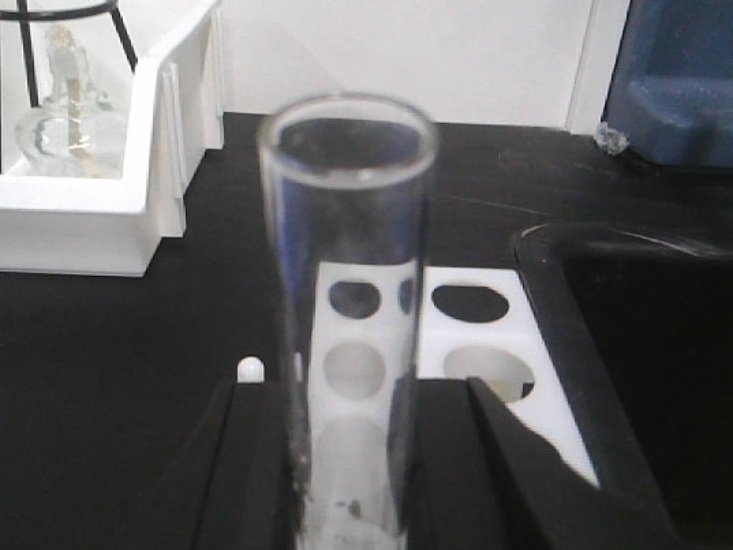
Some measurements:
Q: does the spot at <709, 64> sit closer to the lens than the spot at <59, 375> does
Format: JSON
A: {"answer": false}
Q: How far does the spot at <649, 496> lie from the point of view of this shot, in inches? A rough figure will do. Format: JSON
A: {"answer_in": 10}
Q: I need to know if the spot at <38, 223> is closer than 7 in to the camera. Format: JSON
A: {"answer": false}
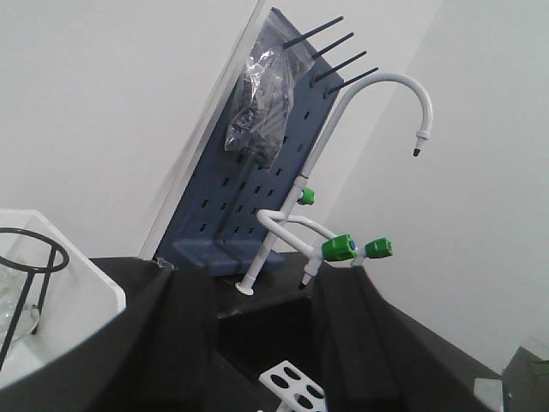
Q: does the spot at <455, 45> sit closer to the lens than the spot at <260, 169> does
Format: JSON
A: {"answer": false}
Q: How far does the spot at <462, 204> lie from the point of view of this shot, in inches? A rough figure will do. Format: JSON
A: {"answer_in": 50}
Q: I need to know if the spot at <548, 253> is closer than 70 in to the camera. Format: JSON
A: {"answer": true}
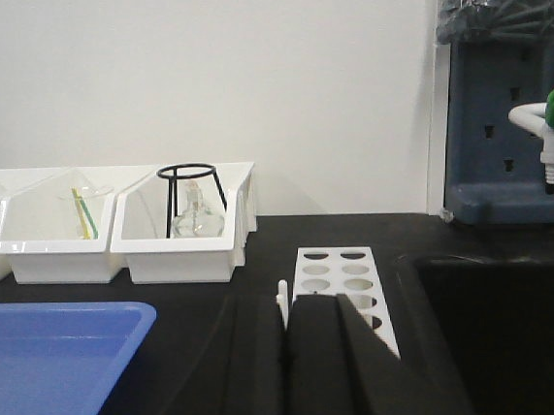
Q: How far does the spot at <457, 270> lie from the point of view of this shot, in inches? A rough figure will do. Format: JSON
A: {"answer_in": 25}
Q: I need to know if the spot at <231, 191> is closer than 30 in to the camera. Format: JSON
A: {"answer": true}
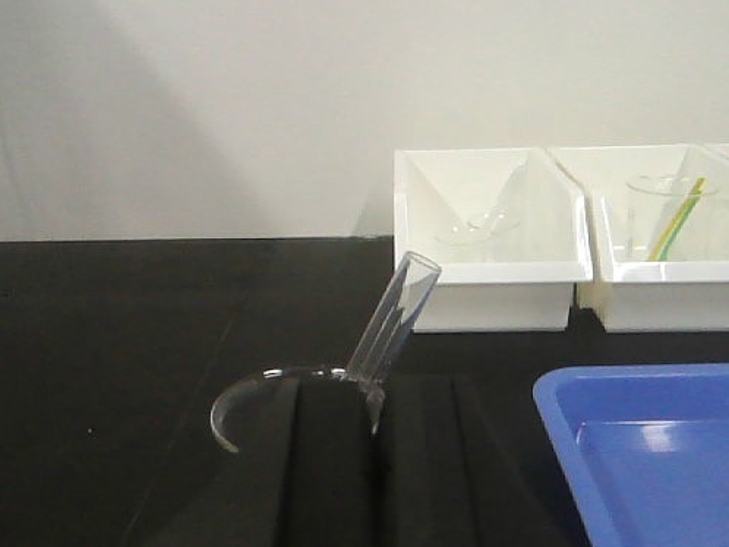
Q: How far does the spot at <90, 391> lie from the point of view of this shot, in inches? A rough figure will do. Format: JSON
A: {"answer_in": 21}
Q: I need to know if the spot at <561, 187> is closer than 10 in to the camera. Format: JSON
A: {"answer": false}
